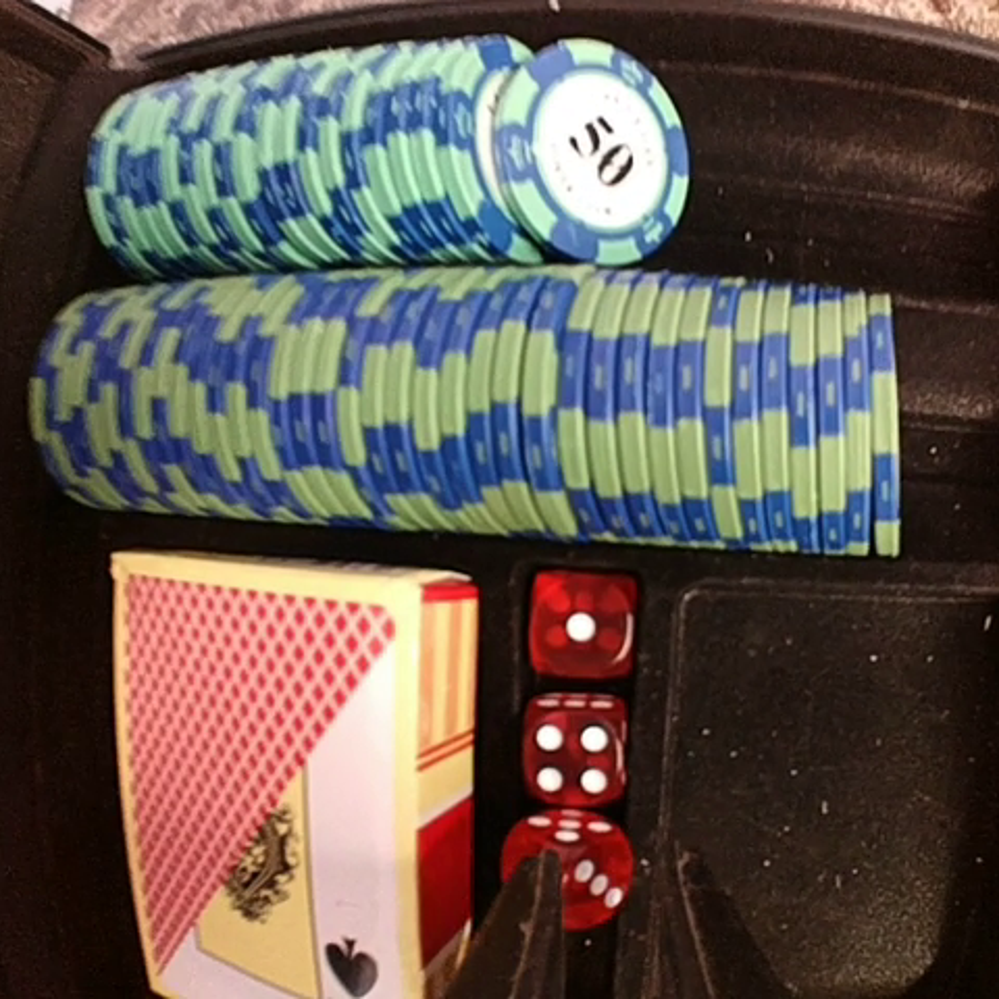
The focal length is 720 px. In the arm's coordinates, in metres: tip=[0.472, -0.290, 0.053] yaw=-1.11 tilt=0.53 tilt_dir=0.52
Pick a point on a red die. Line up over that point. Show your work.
Red die: pixel (596, 854)
Going straight down, the gripper lands at: (614, 842)
Offset right in the picture ≈ -0.003 m
Offset up in the picture ≈ 0.000 m
Picture right, in the arm's axes = (cos(yaw), sin(yaw)) = (cos(-1.11), sin(-1.11)) = (0.445, -0.896)
Picture up, in the arm's axes = (-sin(yaw), cos(yaw)) = (0.896, 0.445)
Move = offset right × picture right + offset up × picture up = -0.003 × (0.445, -0.896) + 0.000 × (0.896, 0.445) = (-0.001, 0.003) m
New position = tip + move = (0.472, -0.290) + (-0.001, 0.003) = (0.471, -0.287) m
Length of the move = √((-0.001)² + 0.003²) = 0.003 m
Lined up before moving (within 0.02 m)? 0.003 < 0.02, so yes
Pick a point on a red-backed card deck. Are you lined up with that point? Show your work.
Red-backed card deck: pixel (294, 696)
Going straight down, the gripper lands at: (614, 842)
Offset right in the picture ≈ -0.046 m
Offset up in the picture ≈ 0.027 m
Picture right, in the arm's axes = (cos(yaw), sin(yaw)) = (cos(-1.11), sin(-1.11)) = (0.445, -0.896)
Picture up, in the arm's axes = (-sin(yaw), cos(yaw)) = (0.896, 0.445)
Move = offset right × picture right + offset up × picture up = -0.046 × (0.445, -0.896) + 0.027 × (0.896, 0.445) = (0.004, 0.053) m
New position = tip + move = (0.472, -0.290) + (0.004, 0.053) = (0.476, -0.237) m
Length of the move = √(0.004² + 0.053²) = 0.053 m
Lined up (within 0.02 m)? 0.053 ≥ 0.02, so no
